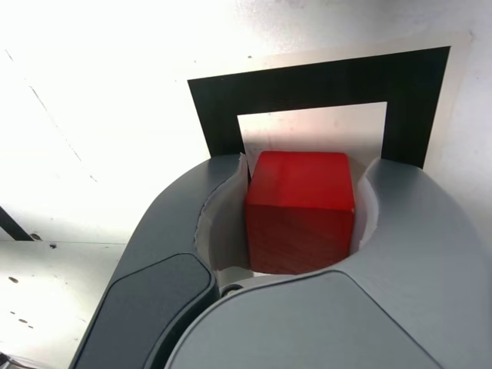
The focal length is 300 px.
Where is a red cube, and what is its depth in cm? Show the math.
Location: (300, 205)
Opposite edges: (245, 212), (353, 212)
Span in the image = 353 - 245 = 108 px
Real span ≈ 3.9 cm
Depth = focal length × real span / span in the image = 300 × 3.9 / 108 = 10.8 cm
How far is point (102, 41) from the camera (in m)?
0.12
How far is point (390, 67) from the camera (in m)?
0.11
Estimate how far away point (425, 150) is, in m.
0.13
